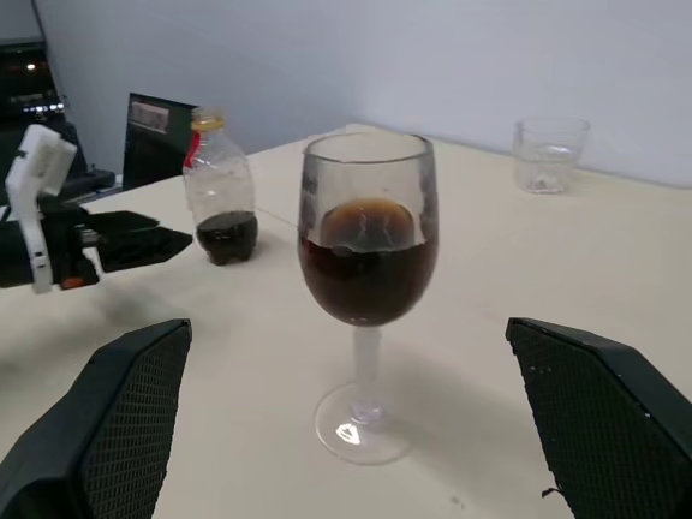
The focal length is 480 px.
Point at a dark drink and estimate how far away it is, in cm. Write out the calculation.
Pixel: (228, 233)
Edge pixels: (200, 243), (257, 231)
Size in pixels = sqrt((257 - 200)^2 + (243 - 231)^2) = 58 px
True size: about 6.0 cm
Depth = focal length * true size / size in pixels = 480 * 6.0 / 58 = 49.7 cm
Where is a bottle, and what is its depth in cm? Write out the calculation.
Pixel: (218, 174)
Edge pixels: (207, 108), (230, 260)
Size in pixels = sqrt((230 - 207)^2 + (260 - 108)^2) = 154 px
True size: about 15.0 cm
Depth = focal length * true size / size in pixels = 480 * 15.0 / 154 = 46.8 cm
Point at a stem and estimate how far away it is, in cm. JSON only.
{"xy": [364, 407], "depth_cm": 30.4}
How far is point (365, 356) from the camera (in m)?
0.291
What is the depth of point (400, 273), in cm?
21.6
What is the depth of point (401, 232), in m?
0.209
